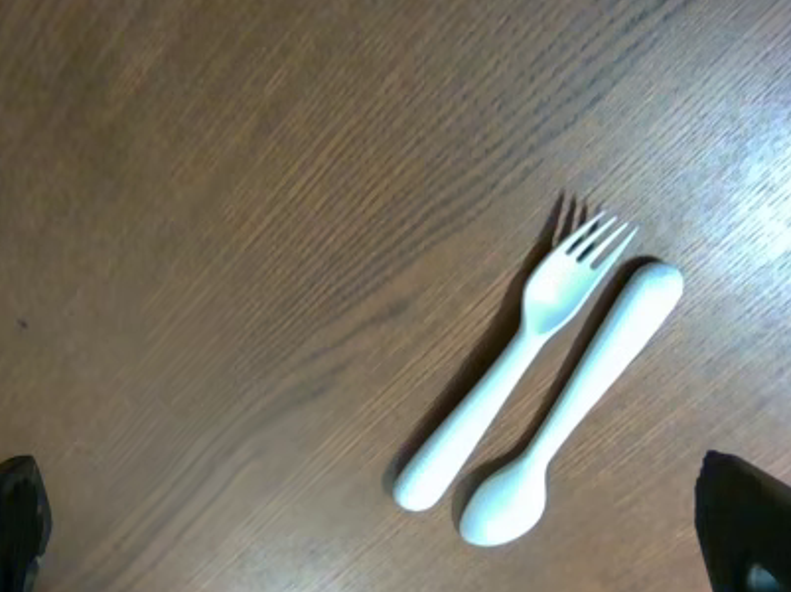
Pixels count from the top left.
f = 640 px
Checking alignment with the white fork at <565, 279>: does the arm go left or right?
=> Easy: right.
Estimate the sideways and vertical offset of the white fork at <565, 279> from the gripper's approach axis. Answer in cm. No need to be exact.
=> The in-plane displacement from the gripper axis to the white fork at <565, 279> amounts to 8 cm to the right and 4 cm down.
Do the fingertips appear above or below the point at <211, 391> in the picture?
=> In the picture, the fingertips are below the point at <211, 391>.
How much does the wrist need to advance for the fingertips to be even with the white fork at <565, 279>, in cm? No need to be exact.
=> Looks like 16 cm.
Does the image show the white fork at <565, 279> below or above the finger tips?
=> The white fork at <565, 279> appears above the finger tips in the image.
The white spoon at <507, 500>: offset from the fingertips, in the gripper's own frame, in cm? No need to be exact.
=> It's 7 cm to the right, 15 cm down and 15 cm forward.
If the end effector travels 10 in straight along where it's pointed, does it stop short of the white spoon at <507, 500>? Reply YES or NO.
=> NO.
